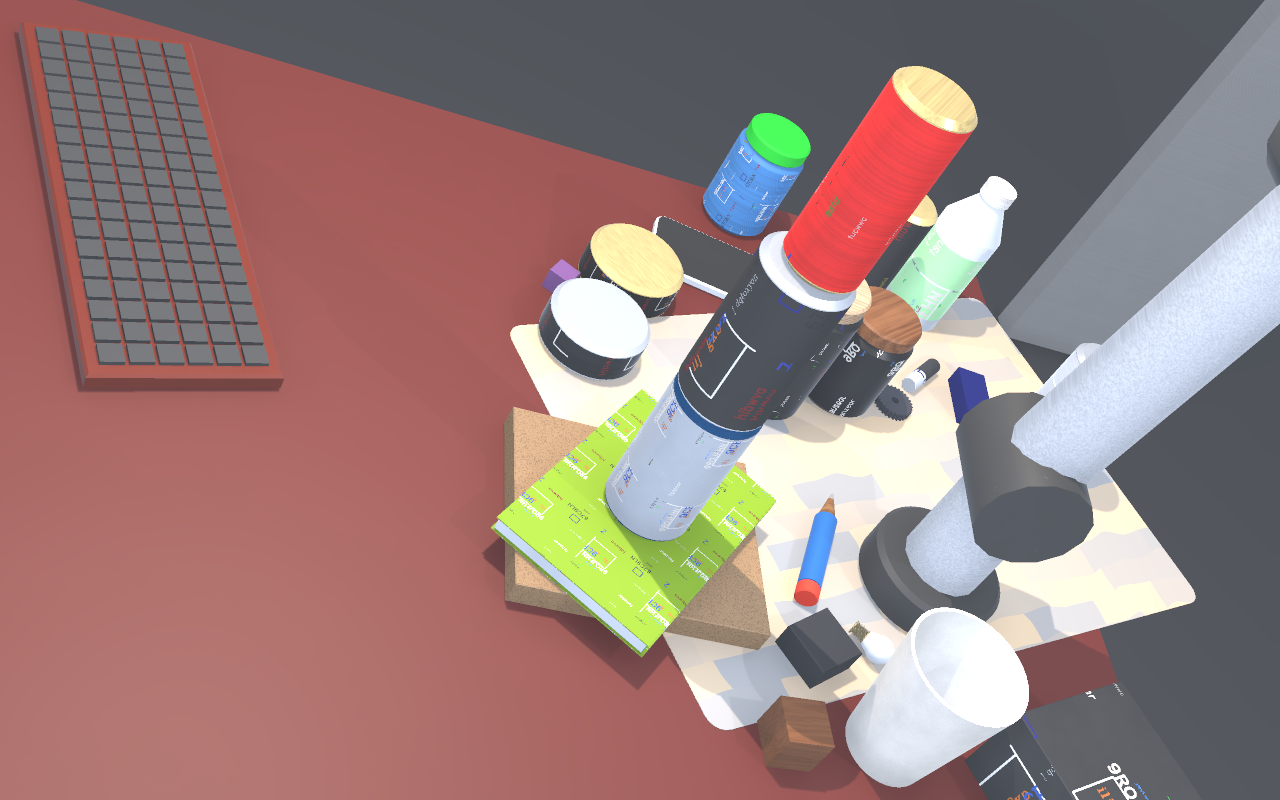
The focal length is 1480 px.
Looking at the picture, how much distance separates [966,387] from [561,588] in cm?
51.4

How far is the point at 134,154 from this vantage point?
1.083m

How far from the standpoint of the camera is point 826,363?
1168mm

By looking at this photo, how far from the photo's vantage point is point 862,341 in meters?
1.199

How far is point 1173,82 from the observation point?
403.6 centimetres

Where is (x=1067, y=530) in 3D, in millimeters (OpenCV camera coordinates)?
(300, 92, 1036)

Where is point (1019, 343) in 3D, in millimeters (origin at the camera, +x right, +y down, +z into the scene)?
(731, -109, 2840)

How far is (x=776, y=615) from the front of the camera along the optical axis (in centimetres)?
107.4

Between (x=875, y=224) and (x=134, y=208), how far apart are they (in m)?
0.539

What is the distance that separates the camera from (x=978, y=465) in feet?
3.430

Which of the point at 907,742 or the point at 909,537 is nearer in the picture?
the point at 907,742

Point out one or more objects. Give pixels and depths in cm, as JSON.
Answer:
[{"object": "bottle", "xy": [953, 251], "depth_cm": 132.7}, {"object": "can", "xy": [594, 329], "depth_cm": 114.2}]

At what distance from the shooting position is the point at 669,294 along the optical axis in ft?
3.991

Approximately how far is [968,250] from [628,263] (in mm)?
323

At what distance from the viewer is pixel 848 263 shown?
33.39 inches

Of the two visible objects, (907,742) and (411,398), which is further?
(411,398)

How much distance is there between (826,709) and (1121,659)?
1.524 m
